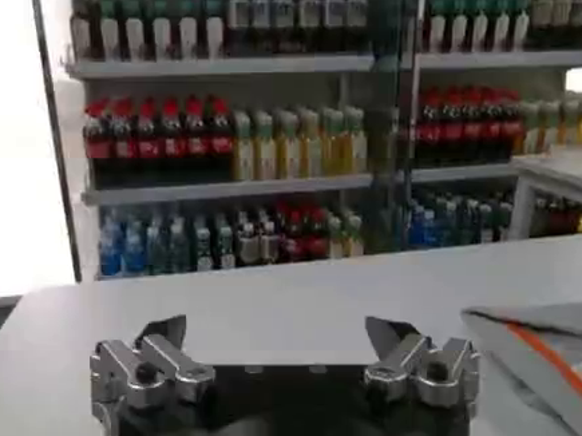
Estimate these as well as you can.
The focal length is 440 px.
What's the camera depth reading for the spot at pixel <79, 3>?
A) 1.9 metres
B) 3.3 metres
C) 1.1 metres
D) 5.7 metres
C

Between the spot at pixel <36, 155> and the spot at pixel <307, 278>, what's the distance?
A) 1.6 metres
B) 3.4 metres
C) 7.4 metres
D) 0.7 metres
A

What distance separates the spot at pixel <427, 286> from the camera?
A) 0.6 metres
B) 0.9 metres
A

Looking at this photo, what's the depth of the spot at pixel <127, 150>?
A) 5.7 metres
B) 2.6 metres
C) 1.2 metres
C

